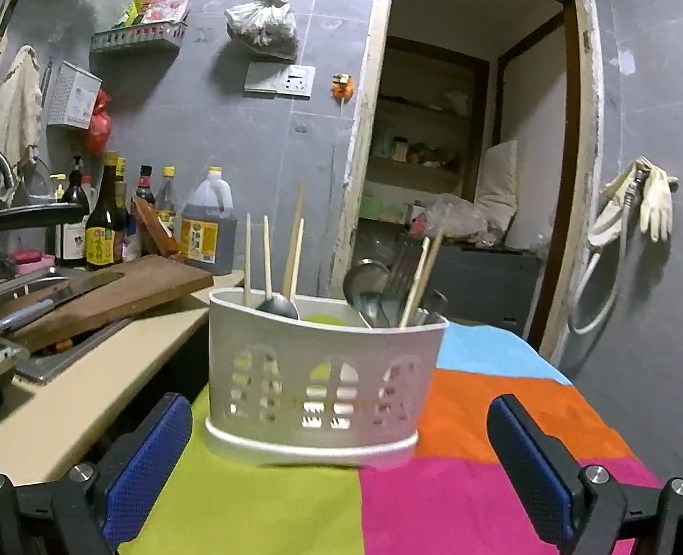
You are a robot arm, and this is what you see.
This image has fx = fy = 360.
Let me know the depth of the white plastic utensil caddy near column 323, row 385.
Somewhere near 243 millimetres.
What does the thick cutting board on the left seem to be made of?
Brown wood
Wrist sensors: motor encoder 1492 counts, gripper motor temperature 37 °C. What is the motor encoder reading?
The motor encoder reads 1492 counts.
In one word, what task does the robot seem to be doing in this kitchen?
Tidying
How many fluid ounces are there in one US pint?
There are 16 US fluid ounces in one US pint.
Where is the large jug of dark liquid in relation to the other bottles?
The jug stands to the right of the other bottles, next to the wall.
